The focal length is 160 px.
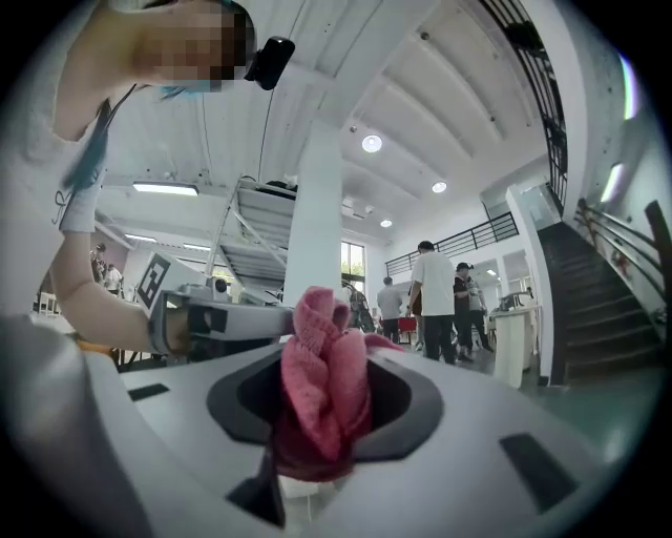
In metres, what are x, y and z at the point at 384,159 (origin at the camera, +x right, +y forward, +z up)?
(1.663, 4.491, 3.556)

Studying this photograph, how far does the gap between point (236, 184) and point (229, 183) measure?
5.557ft

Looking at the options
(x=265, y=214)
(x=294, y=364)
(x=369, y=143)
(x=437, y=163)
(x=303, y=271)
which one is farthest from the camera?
(x=437, y=163)

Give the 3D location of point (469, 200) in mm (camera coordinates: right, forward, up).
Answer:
(5106, 4625, 2530)

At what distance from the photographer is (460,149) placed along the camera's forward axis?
12.594 feet

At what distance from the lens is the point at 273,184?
1062 mm

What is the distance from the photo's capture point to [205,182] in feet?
6.282

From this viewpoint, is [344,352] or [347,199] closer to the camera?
[344,352]

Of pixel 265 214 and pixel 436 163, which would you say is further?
pixel 436 163

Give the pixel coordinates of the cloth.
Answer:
(323, 384)

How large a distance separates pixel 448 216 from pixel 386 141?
3.774 metres

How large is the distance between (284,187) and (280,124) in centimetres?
95.3

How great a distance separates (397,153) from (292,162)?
4.231 m

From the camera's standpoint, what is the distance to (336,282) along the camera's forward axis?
0.787 meters

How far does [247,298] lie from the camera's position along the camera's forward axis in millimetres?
1153

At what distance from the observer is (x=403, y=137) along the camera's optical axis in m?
3.807

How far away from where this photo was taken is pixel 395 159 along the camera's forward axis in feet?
14.672

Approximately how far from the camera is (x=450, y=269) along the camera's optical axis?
1541 mm
